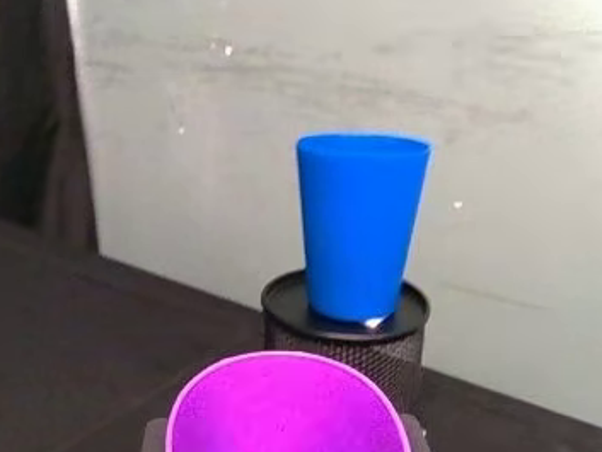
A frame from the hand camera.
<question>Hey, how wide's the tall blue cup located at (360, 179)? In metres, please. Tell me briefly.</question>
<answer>About 0.050 m across.</answer>
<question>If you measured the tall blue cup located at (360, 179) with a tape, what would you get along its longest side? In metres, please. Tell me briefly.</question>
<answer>Looks like 0.096 m.</answer>
